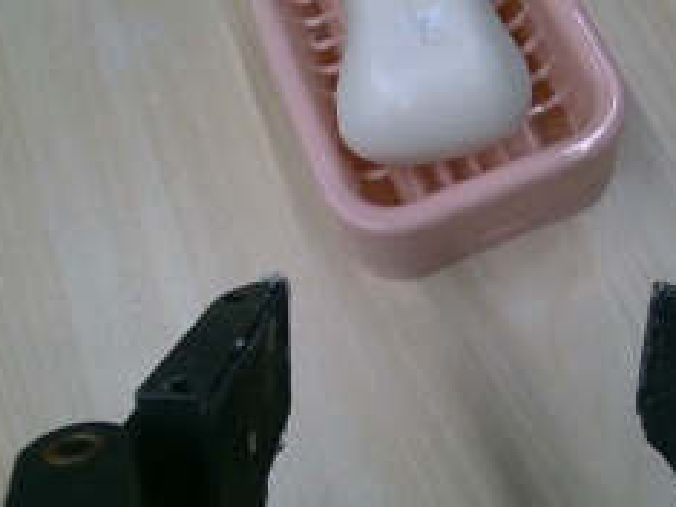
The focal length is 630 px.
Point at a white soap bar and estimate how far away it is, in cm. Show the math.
Pixel: (432, 79)
Opposite edges: (346, 50), (506, 30)
Size in the image = √((506 − 346)² + (50 − 30)²) = 161 px
True size ≈ 4.1 cm
Depth = focal length × true size ÷ size in the image = 630 × 4.1 ÷ 161 = 16.0 cm
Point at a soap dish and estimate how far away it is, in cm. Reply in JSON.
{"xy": [424, 214], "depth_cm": 15.7}
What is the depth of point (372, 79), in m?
0.154
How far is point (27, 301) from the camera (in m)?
0.202
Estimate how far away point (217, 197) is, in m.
0.204
